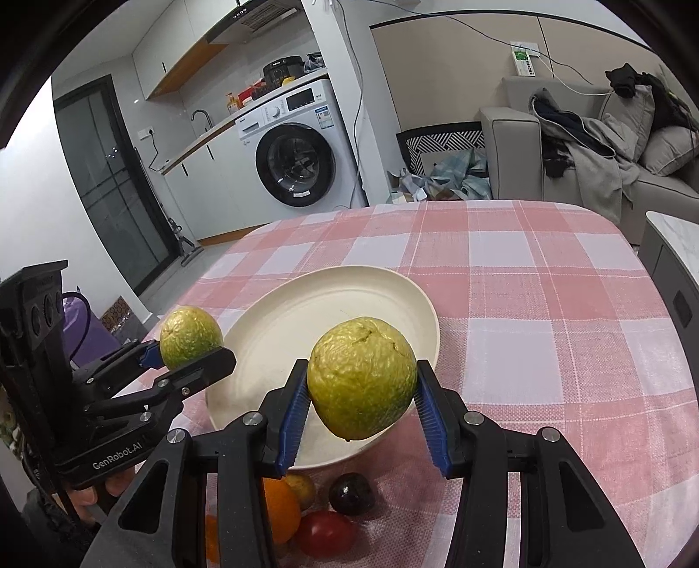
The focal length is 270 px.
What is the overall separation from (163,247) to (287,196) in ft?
5.77

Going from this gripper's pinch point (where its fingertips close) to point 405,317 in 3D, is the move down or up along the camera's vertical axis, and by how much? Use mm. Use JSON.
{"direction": "up", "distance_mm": 23}

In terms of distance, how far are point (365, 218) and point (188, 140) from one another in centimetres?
325.6

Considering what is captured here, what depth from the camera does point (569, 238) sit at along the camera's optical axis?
25.0cm

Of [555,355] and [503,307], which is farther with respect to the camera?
[503,307]

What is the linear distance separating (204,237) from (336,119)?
2055mm

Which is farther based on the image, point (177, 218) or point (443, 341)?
point (177, 218)

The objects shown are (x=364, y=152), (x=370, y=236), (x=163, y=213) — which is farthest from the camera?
(x=163, y=213)

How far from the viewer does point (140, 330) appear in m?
1.28

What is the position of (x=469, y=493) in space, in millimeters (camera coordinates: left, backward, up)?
(-25, -47, -45)

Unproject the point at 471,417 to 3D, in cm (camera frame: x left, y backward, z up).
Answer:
(-3.5, -7.5, -3.7)

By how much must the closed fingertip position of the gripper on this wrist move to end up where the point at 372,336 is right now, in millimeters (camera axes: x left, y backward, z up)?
(-3, 25, 23)

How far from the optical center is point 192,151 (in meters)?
1.77

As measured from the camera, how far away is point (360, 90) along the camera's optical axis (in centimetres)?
111.2

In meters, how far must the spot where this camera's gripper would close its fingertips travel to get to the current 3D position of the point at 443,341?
0.10

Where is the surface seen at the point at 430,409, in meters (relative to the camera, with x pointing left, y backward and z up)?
(-0.024, -0.086, -0.037)

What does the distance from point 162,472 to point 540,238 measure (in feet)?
1.22

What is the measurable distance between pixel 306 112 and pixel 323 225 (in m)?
1.19

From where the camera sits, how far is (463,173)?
1.77m

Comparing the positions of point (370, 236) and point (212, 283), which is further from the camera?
point (212, 283)

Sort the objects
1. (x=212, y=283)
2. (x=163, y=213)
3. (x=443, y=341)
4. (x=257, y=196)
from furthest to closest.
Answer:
1. (x=163, y=213)
2. (x=257, y=196)
3. (x=212, y=283)
4. (x=443, y=341)

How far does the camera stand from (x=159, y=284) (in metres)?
2.17

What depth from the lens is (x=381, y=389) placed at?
95 mm

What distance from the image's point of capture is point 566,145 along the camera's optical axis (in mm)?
687

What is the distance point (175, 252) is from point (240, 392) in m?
2.96

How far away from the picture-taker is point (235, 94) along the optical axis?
72.26 inches

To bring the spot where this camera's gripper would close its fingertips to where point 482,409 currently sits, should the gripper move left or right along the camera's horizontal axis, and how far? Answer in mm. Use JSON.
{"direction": "right", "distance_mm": 78}
